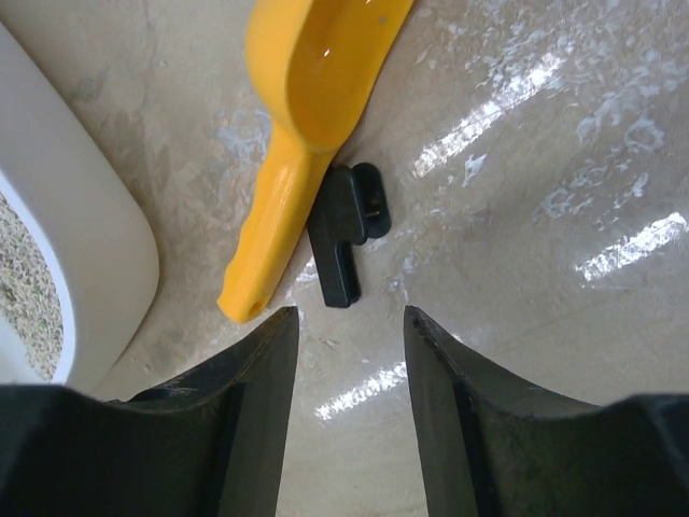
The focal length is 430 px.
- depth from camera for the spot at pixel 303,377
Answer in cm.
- Roughly 25.0 centimeters.
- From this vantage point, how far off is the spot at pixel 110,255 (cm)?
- The spot at pixel 110,255 sits about 21.9 centimeters away.
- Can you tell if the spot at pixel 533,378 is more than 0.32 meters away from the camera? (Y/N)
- N.
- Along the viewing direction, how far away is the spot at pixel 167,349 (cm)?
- The depth is 29.1 centimeters.
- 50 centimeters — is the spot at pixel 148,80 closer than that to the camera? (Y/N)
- Y.
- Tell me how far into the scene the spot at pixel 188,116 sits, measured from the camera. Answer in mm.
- 236 millimeters.
